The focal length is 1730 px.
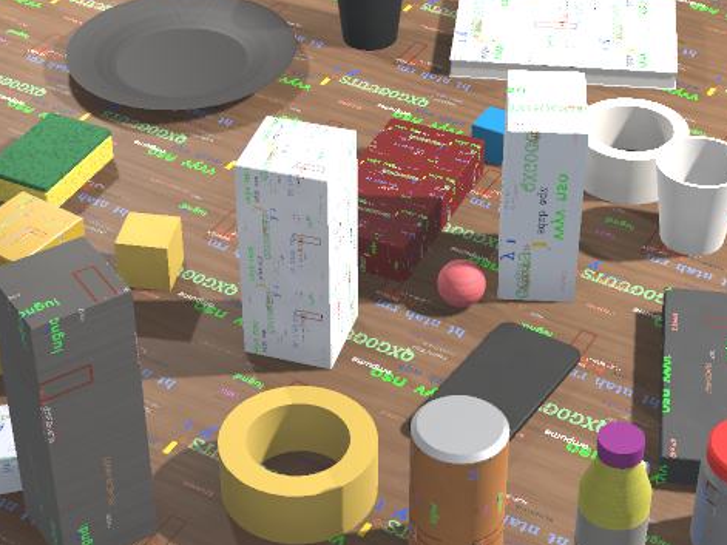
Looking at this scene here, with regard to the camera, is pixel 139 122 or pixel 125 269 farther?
pixel 139 122

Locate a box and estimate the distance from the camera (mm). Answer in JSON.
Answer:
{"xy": [298, 240], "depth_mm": 1316}

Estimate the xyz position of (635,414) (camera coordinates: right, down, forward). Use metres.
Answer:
(0.209, 0.109, 1.345)

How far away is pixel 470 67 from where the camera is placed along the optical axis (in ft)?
5.675

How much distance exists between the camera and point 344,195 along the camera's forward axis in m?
1.329

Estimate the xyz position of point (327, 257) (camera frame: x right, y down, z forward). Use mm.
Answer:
(-27, -12, 1317)

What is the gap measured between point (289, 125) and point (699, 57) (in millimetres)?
596

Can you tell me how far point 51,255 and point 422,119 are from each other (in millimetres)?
614

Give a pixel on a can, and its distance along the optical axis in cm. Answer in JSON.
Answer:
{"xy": [457, 488], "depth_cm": 114.8}

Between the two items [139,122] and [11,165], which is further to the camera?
[139,122]

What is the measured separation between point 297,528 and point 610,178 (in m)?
0.497

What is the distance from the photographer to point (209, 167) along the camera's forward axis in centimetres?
161.4

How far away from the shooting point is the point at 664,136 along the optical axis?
1.601m

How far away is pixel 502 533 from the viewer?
1.207m

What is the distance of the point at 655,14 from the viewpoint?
1794 millimetres

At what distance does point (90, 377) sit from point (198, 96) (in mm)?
619

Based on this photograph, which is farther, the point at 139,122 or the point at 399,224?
the point at 139,122

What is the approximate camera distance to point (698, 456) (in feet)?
4.166

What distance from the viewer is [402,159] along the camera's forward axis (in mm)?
1557
